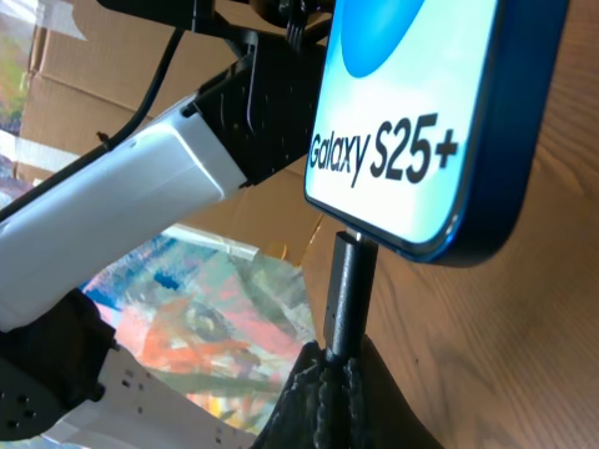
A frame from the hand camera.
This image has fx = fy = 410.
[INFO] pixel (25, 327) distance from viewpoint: 26.2 cm.
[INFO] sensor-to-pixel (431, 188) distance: 5.0 cm.
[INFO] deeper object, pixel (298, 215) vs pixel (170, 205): Pixel (298, 215).
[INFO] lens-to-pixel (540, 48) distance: 4.2 cm.
